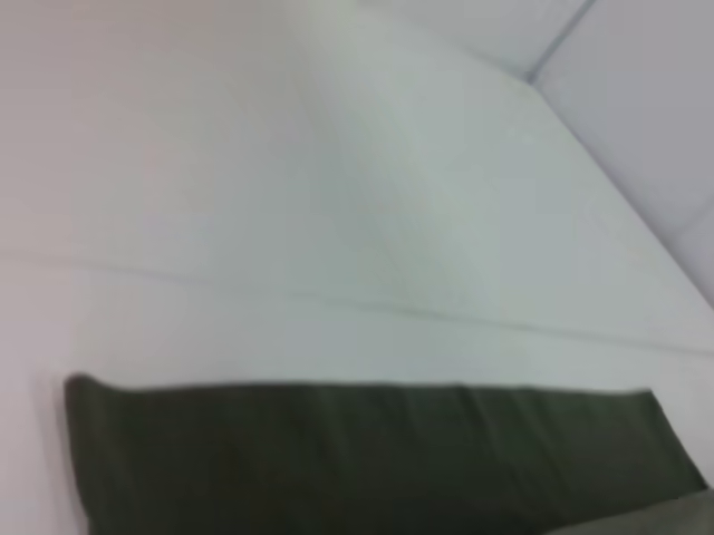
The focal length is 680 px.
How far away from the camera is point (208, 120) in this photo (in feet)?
1.733

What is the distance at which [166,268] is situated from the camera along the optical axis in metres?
0.392

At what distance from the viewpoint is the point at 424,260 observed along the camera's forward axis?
569mm

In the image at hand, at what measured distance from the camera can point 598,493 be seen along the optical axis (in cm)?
48.0

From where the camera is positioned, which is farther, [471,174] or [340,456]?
[471,174]

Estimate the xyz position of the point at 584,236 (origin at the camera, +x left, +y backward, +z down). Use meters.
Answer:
(-0.287, -0.837, -0.043)

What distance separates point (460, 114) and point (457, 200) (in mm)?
236

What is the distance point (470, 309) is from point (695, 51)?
0.687 meters

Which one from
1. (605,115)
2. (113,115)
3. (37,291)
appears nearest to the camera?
(37,291)

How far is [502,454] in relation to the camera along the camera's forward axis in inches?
17.66

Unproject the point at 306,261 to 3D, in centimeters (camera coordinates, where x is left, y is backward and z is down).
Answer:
(3.0, -47.4, -0.7)

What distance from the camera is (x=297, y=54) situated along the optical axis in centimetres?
71.9

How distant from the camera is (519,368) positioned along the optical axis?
536mm

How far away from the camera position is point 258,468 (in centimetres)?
33.2

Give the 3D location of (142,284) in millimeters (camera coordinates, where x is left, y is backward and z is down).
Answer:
(113, -373, 7)

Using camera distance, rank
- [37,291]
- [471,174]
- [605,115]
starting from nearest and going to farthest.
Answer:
[37,291] < [471,174] < [605,115]

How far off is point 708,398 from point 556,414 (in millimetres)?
290

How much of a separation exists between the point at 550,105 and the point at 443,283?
0.730 meters

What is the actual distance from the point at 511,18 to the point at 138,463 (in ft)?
3.260

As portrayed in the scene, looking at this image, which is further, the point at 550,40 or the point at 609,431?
the point at 550,40

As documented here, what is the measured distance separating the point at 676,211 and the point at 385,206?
23.43 inches

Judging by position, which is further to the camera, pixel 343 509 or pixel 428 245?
pixel 428 245

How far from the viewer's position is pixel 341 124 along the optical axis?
663mm
